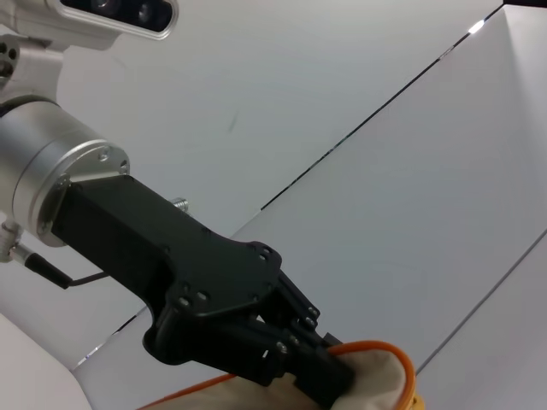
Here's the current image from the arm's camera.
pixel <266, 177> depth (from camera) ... 94.2 cm
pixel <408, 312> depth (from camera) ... 69.8 cm
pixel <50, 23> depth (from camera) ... 21.4 cm
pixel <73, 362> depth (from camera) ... 85.5 cm
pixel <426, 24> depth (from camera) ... 101.3 cm
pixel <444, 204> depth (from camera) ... 80.2 cm
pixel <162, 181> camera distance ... 82.8 cm
